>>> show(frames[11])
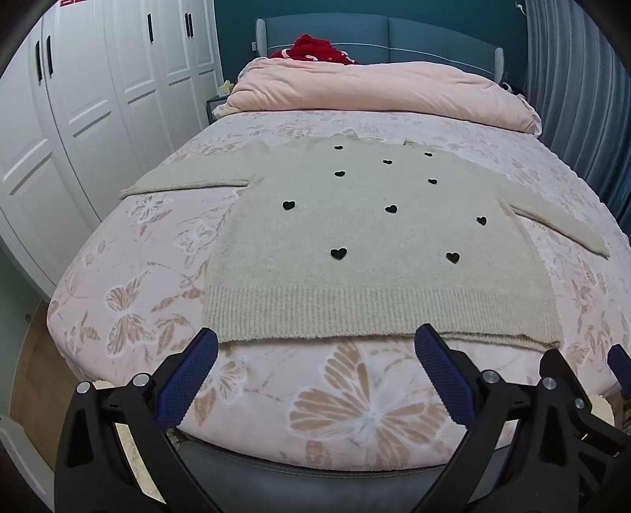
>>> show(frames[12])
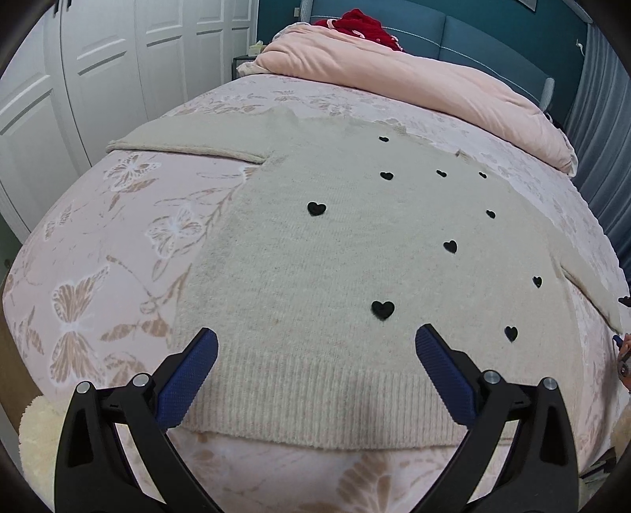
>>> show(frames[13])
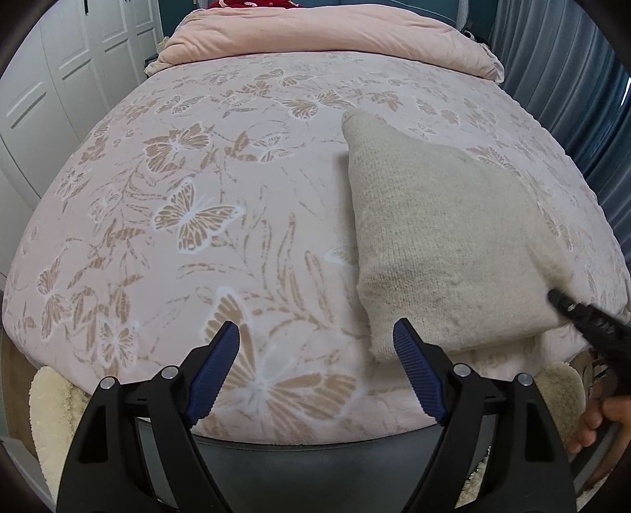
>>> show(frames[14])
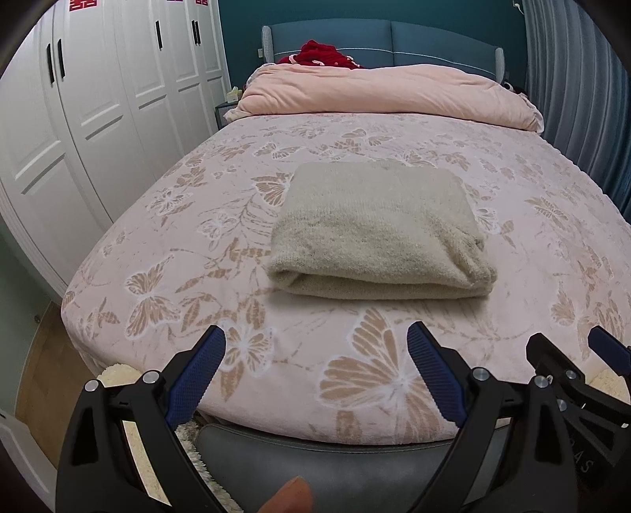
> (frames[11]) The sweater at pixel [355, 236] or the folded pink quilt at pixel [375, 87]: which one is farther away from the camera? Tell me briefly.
Looks like the folded pink quilt.
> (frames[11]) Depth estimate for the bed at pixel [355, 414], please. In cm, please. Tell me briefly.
Close to 18.4 centimetres.
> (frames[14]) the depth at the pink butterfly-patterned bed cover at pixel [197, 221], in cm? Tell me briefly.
Looks like 38.3 centimetres.
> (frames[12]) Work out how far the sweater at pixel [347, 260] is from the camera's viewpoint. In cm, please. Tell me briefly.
It's roughly 22.2 centimetres from the lens.
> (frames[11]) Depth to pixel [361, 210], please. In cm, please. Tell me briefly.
36.3 centimetres from the camera.
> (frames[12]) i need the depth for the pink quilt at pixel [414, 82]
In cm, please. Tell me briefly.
It's about 64.1 centimetres away.
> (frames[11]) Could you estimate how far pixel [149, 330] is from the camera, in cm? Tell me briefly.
The camera is 23.6 centimetres from pixel [149, 330].
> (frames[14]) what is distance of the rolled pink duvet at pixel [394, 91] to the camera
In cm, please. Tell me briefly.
82.9 centimetres, roughly.
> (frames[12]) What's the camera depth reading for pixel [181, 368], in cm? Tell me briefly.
Roughly 7.2 centimetres from the viewpoint.
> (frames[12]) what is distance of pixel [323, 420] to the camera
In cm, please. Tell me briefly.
About 13.5 centimetres from the camera.
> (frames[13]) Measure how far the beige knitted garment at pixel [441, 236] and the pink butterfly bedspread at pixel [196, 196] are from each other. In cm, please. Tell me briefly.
I get 26.8 centimetres.
